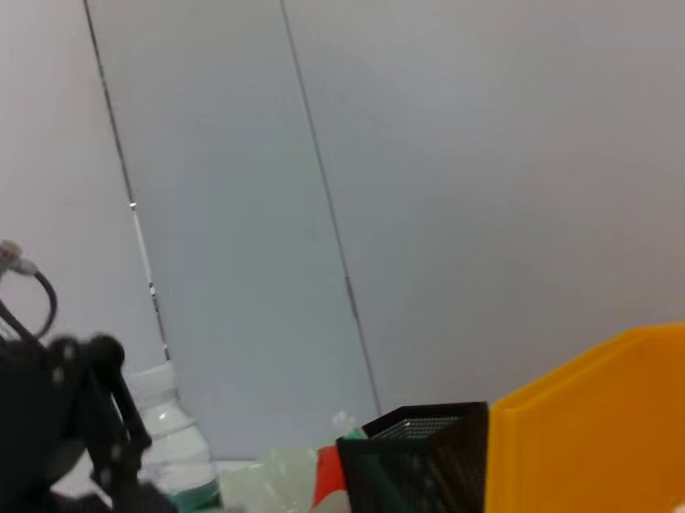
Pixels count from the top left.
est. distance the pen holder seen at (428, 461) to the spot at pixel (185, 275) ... 0.644 metres.
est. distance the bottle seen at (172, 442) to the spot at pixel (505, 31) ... 0.425 metres.
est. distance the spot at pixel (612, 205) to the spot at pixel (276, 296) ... 0.425 metres.
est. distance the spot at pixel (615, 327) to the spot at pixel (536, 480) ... 0.232 metres.
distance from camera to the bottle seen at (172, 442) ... 0.445 metres.
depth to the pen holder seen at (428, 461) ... 0.360 metres.
